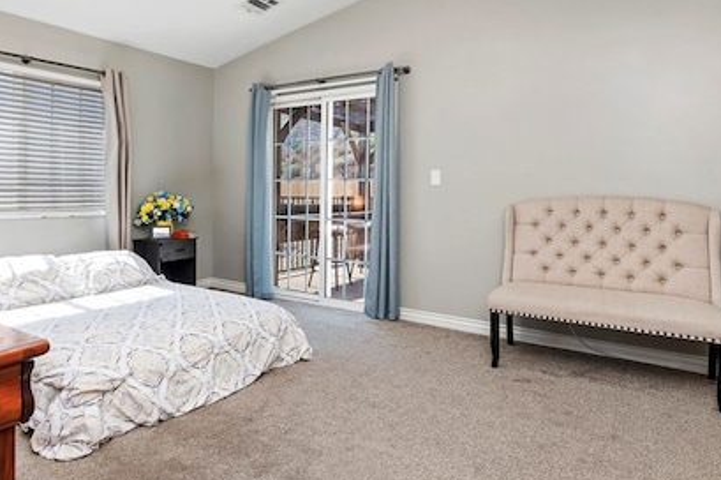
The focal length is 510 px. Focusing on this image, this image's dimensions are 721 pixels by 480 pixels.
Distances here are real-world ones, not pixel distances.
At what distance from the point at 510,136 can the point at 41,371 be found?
131 inches

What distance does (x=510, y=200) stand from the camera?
3929mm

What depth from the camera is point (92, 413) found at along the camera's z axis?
7.56 ft

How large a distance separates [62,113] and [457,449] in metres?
3.96

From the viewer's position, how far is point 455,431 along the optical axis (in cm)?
255

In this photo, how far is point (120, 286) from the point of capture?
3.71m

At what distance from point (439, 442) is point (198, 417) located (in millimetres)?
1183

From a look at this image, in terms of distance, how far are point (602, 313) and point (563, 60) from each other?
5.96 ft

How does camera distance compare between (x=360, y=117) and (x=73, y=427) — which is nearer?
(x=73, y=427)

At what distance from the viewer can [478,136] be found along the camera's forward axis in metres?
4.03

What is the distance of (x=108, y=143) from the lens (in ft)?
14.4

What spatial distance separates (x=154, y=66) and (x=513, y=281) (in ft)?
12.6

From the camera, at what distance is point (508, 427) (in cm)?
260

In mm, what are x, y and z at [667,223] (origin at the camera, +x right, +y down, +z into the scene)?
(1926, -118, 3342)

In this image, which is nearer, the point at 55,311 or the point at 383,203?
the point at 55,311

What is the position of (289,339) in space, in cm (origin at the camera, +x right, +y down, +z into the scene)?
(-47, 64, 339)

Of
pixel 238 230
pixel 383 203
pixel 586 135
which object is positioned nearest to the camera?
pixel 586 135

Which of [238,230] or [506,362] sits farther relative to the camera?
[238,230]

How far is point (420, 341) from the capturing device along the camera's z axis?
3919 millimetres

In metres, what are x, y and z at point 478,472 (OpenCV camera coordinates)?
(0.47, 0.94, 2.20)

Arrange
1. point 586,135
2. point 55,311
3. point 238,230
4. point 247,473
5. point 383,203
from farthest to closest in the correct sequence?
point 238,230
point 383,203
point 586,135
point 55,311
point 247,473

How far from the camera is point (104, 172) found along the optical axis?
14.6ft

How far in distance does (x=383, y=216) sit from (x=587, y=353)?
6.02ft
